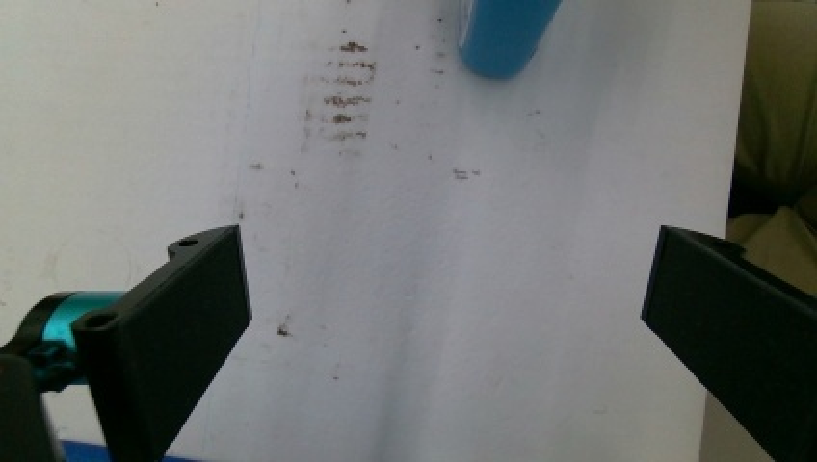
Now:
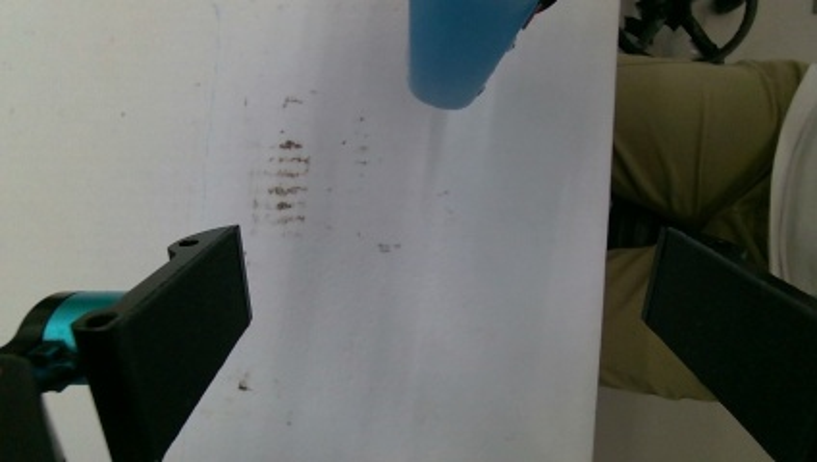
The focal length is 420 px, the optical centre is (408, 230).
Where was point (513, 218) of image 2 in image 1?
[618, 146]
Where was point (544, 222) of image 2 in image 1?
[655, 153]
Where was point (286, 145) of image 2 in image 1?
[348, 47]
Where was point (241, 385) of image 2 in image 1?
[281, 330]
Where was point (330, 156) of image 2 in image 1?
[400, 63]
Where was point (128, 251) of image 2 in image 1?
[156, 164]
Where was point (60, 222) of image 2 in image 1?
[79, 127]
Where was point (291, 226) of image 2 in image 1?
[350, 143]
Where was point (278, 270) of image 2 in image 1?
[331, 195]
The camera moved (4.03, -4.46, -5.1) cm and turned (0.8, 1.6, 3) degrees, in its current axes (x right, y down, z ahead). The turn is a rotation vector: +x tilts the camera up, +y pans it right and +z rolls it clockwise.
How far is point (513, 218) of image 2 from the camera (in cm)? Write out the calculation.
In image 1: (618, 146)
Lens distortion: small
Corrected for the turn = (618, 146) rotated by (-0.8, -1.6, -3) degrees = (599, 143)
Shift in x = 599 − 513 = 86 px
Pixels from centre = 599 − 408 = 191 px
Depth = (focal length × move right − pixels from centre × move ahead) ÷ shift = (420 × 4.03 − 191 × (-5.1)) ÷ 86 = (1692.6 − (-974.1)) ÷ 86 = 2666.7 ÷ 86 = 31.0 cm
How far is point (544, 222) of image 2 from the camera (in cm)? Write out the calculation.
In image 1: (655, 153)
Lens distortion: small
Corrected for the turn = (655, 153) rotated by (-0.8, -1.6, -3) degrees = (635, 148)
Shift in x = 635 − 544 = 91 px
Pixels from centre = 635 − 408 = 227 px
Depth = (focal length × move right − pixels from centre × move ahead) ÷ shift = (420 × 4.03 − 227 × (-5.1)) ÷ 91 = (1692.6 − (-1157.7)) ÷ 91 = 2850.3 ÷ 91 = 31.3 cm
